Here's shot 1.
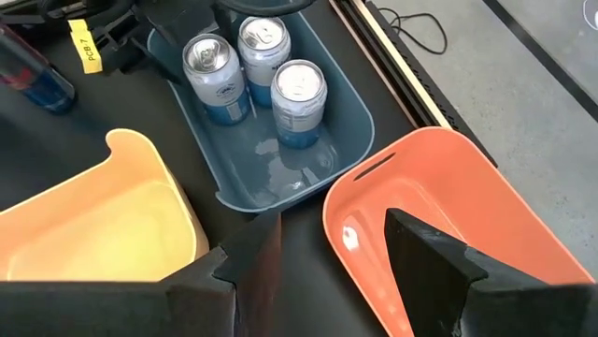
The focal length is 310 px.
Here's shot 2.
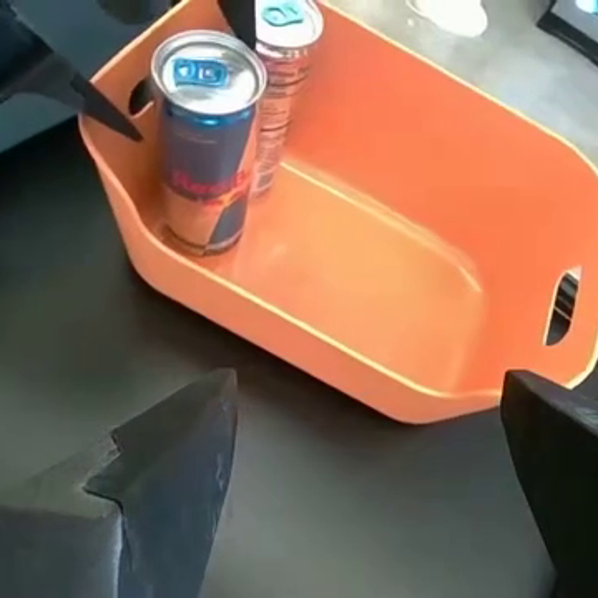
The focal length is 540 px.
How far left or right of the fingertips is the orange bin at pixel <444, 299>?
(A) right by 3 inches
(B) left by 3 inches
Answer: A
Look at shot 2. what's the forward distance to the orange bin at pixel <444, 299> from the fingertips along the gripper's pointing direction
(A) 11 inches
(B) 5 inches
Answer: A
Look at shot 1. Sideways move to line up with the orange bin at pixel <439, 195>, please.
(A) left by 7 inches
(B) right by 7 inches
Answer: B
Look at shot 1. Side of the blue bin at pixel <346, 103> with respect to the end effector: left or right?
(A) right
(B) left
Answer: A
